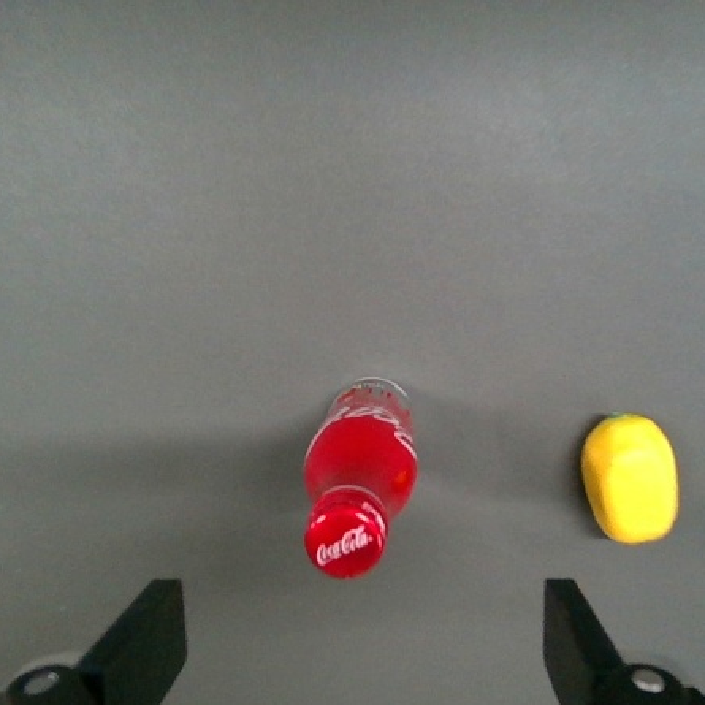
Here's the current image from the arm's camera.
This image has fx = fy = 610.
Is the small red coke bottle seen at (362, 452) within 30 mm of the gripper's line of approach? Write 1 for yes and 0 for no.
1
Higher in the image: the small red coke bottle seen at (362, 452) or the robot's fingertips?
The small red coke bottle seen at (362, 452).
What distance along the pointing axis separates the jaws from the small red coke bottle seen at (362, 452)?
4.1 in.
